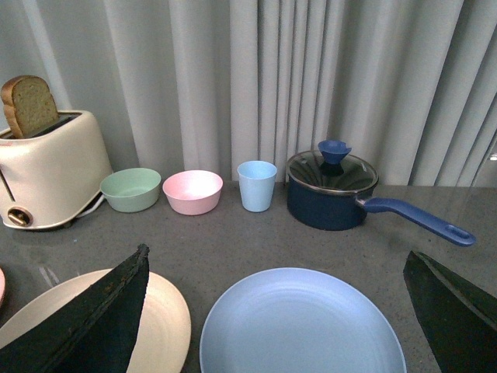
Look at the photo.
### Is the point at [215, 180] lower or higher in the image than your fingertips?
higher

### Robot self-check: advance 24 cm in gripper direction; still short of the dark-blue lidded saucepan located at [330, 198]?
yes

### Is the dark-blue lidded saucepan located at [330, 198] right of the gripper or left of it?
right

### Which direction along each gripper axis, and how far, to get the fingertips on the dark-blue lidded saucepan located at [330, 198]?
right by 12.9 cm; down by 20.5 cm; forward by 37.1 cm

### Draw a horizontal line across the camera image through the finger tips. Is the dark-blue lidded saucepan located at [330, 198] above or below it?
above

